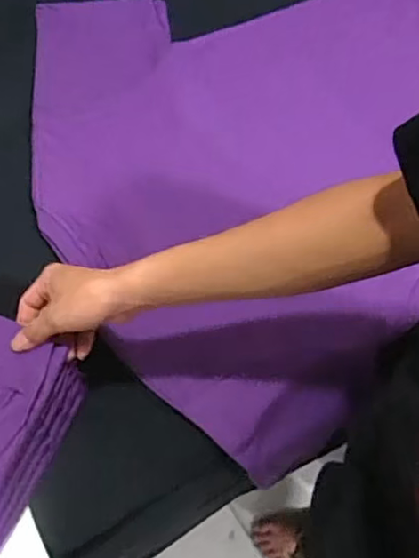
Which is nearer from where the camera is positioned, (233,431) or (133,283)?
(133,283)

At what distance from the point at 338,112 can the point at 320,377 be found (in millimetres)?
447

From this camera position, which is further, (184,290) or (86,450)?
(86,450)

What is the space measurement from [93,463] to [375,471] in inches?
11.69

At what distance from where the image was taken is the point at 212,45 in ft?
2.945

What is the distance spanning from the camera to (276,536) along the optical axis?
1.366m

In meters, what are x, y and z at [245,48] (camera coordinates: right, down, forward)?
(0.054, -0.349, 0.910)

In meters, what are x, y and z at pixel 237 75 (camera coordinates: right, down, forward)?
(0.043, -0.307, 0.910)

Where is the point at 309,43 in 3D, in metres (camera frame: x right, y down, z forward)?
(0.154, -0.365, 0.934)

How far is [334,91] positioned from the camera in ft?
3.077

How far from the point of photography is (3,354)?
605 mm

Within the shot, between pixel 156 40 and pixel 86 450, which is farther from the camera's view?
pixel 156 40

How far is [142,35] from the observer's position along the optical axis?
34.85 inches

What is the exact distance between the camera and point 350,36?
3.098 feet

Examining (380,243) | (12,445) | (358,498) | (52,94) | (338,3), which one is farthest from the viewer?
(338,3)

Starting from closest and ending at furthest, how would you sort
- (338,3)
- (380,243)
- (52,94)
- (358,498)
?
1. (380,243)
2. (358,498)
3. (52,94)
4. (338,3)

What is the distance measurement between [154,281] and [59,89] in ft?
1.391

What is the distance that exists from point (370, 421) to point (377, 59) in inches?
22.67

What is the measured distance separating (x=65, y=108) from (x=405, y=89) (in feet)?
1.705

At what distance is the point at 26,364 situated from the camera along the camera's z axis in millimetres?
599

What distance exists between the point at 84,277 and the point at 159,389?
17.7 cm

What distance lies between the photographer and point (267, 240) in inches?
21.01

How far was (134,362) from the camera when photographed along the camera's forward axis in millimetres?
688
